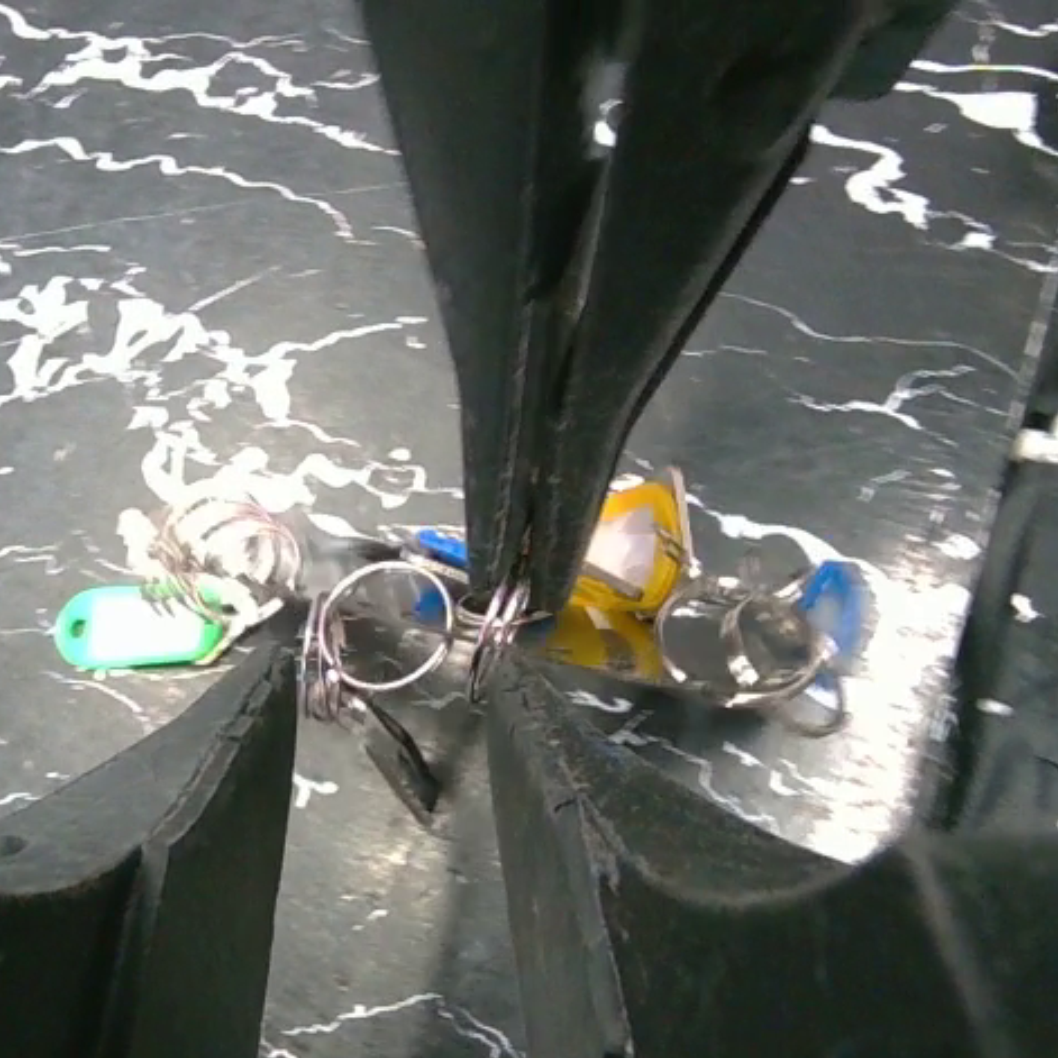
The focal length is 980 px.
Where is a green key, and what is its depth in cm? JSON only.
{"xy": [120, 630], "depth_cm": 26.3}
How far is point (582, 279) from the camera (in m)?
0.101
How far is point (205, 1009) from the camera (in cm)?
8.0
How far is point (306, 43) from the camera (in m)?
0.330
